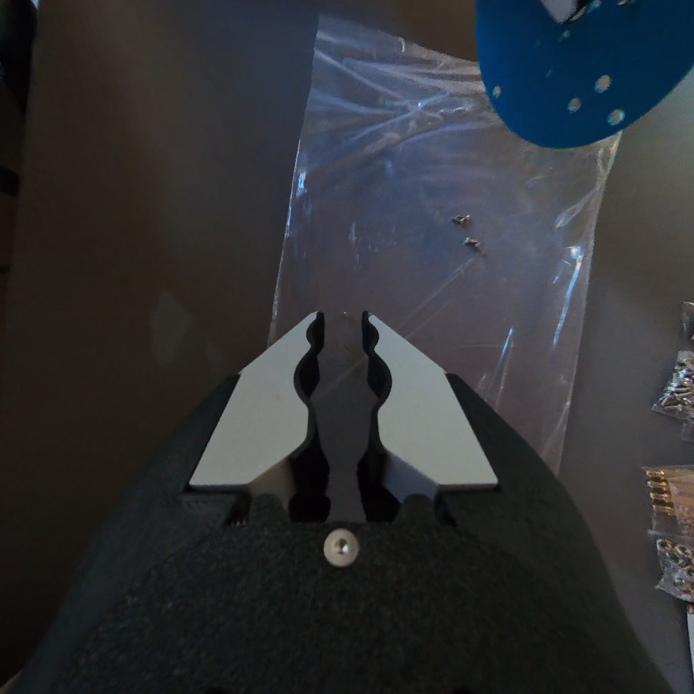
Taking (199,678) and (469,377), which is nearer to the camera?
(199,678)

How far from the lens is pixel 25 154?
0.547 feet

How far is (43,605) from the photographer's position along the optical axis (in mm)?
158

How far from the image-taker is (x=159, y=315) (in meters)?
0.166

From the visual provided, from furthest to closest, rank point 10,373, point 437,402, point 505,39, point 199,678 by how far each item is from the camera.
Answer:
point 10,373 > point 505,39 > point 437,402 > point 199,678

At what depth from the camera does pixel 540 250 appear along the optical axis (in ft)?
0.564

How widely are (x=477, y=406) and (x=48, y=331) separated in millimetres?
221

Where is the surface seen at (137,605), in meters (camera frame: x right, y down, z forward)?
(-0.031, 0.039, 0.043)

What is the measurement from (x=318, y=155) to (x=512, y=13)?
4.00 inches

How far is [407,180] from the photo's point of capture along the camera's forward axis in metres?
0.172

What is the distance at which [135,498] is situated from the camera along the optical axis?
0.199ft

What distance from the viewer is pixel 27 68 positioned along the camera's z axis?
0.557 feet

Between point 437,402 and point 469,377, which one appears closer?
point 437,402

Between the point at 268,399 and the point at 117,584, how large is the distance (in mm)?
47

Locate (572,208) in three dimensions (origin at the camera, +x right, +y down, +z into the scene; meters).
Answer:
(0.134, -0.082, 0.173)

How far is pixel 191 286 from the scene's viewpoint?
0.167m

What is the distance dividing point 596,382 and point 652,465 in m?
0.057

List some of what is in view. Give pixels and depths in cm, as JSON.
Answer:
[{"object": "tiny screw", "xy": [472, 243], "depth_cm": 17.1}, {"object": "plate", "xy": [556, 75], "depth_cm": 10.5}, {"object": "bag", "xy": [432, 225], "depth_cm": 17.1}]
